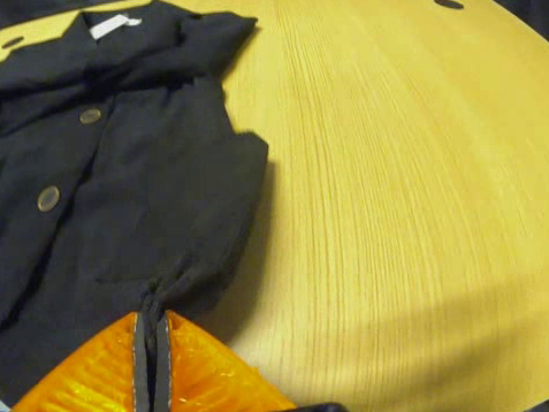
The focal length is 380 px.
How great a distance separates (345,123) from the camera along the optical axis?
0.325 metres

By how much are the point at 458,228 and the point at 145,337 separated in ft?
0.713

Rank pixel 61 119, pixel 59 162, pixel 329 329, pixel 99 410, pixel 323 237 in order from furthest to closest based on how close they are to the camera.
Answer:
1. pixel 61 119
2. pixel 59 162
3. pixel 323 237
4. pixel 329 329
5. pixel 99 410

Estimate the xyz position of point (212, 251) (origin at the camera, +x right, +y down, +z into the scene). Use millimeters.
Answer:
(-32, 27, 195)

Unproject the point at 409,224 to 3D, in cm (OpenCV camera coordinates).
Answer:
(9.4, 1.5, 25.0)

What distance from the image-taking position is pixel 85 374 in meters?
0.093

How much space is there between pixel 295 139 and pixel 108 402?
0.268 metres

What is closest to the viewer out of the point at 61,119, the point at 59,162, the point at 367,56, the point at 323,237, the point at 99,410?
the point at 99,410

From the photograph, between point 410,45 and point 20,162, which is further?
point 410,45

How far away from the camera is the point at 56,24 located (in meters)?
0.602

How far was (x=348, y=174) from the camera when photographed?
0.284 meters

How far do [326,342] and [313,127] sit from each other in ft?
0.667

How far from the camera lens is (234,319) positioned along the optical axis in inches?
8.19

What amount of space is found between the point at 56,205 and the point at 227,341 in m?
0.172

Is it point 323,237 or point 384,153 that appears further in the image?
point 384,153

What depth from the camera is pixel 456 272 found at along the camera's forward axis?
22.3 cm

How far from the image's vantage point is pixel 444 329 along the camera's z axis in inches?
7.80

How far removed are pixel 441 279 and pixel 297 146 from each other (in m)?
0.162

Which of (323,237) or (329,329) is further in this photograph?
(323,237)

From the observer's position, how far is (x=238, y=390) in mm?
97

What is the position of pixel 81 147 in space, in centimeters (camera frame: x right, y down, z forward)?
(-16.8, -6.0, 30.0)

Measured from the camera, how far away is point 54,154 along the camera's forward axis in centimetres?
29.5

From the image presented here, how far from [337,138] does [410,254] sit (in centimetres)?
12.9
